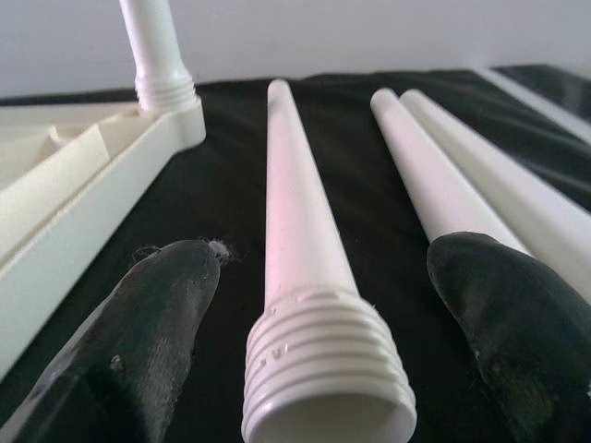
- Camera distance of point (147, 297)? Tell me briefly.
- The estimated depth of point (147, 297) from the camera is 7.1 centimetres.
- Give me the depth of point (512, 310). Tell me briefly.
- From where the picture was taken, point (512, 310) is about 7.2 centimetres away.
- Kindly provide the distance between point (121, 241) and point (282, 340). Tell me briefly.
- distance from point (121, 241) to point (282, 340) is roughly 18.4 centimetres
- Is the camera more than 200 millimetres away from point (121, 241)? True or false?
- True.
